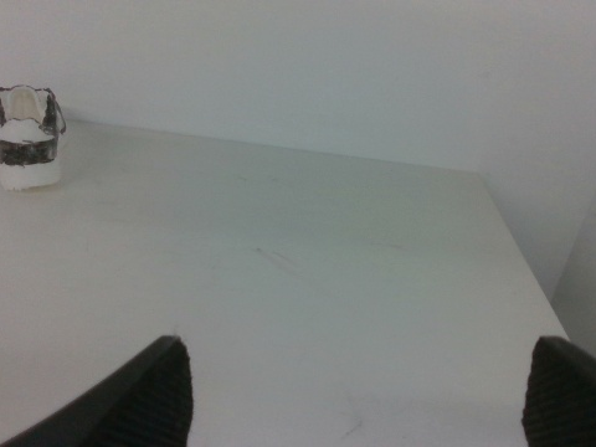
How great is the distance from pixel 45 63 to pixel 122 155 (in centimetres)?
13.6

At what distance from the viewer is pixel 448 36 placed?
1.901ft

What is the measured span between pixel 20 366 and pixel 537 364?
0.293 meters

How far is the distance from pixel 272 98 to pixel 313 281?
27.1 centimetres

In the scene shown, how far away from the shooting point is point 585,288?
64.9 cm

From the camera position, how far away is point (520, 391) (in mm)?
338

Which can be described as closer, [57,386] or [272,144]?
[57,386]

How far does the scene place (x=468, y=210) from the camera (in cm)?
56.3

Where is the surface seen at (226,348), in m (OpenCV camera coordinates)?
(-0.044, 0.077, 0.346)

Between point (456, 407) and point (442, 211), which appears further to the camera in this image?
point (442, 211)

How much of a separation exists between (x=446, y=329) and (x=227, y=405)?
0.535ft

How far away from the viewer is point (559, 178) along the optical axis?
2.122 feet

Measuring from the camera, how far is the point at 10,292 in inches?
14.85

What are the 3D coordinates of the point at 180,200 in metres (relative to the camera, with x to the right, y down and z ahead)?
(-0.106, -0.021, 0.512)

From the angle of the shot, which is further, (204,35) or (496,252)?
(204,35)

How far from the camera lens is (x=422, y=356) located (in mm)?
356

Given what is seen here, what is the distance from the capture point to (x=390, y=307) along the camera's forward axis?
1.313 ft

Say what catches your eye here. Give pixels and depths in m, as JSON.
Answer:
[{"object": "shoe", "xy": [26, 137], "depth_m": 0.470}]
